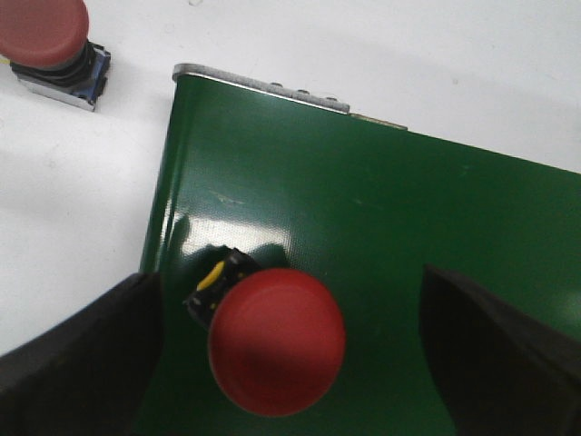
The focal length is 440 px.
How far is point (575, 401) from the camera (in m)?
0.06
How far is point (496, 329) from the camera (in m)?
0.08
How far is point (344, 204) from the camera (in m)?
0.21
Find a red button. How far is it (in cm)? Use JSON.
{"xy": [277, 341], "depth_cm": 12.4}
